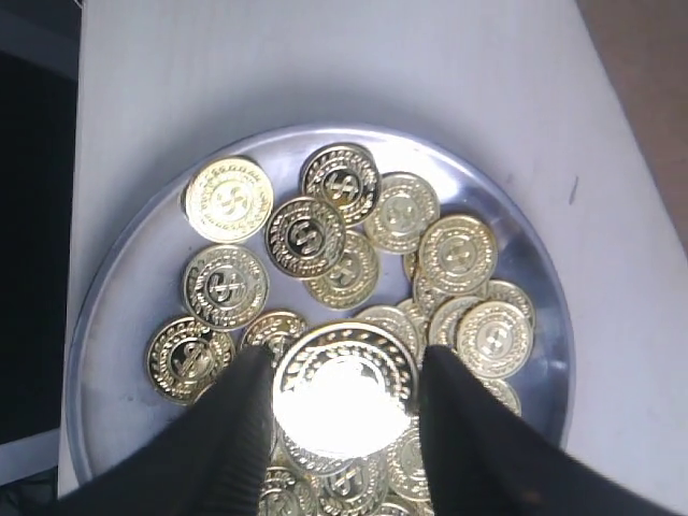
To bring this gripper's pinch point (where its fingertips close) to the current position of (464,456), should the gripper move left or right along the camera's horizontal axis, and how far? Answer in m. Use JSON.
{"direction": "right", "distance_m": 0.018}

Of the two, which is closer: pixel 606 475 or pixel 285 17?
pixel 285 17

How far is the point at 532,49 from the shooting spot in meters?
0.244

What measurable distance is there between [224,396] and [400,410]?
48 mm

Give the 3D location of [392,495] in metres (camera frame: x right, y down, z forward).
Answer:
(0.021, 0.105, 0.217)

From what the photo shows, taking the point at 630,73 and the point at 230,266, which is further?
the point at 630,73

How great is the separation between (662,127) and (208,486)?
242 millimetres

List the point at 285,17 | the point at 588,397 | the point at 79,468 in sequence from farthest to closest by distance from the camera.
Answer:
the point at 588,397 > the point at 285,17 > the point at 79,468

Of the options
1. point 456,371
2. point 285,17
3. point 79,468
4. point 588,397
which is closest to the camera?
point 456,371

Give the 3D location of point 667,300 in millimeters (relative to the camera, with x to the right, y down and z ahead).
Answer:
(155, 30, 255)

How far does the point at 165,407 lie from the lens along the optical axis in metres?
0.206

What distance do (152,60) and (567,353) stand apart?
210 mm

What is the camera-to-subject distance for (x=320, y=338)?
12.0 centimetres

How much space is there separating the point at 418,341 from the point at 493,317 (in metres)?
0.034

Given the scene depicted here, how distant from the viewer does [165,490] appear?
0.214 feet

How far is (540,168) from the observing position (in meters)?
0.243

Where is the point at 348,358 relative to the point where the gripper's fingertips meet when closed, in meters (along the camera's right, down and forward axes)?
(0.000, -0.006, 0.000)

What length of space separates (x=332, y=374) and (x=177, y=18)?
0.163 meters

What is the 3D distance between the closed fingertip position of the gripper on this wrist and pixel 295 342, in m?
0.016

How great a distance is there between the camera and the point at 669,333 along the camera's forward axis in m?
0.255

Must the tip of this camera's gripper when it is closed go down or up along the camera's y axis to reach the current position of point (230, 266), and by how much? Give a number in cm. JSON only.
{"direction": "up", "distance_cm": 2.2}

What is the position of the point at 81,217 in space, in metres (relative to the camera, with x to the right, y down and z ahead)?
(-0.100, -0.007, 0.204)

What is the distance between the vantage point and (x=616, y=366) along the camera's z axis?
9.79 inches

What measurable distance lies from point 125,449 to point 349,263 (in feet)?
0.365

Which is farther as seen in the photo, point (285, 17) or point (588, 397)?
point (588, 397)

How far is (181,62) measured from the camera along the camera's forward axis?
0.213 metres

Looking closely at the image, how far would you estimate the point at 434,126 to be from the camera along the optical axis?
234mm
